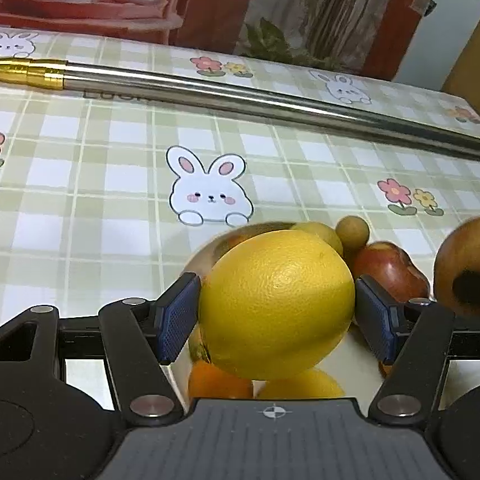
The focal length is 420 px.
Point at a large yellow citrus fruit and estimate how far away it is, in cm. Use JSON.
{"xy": [278, 298], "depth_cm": 12.2}
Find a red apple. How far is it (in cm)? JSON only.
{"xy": [387, 263], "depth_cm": 26.5}
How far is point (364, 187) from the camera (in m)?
0.428
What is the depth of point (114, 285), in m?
0.254
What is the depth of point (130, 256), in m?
0.275
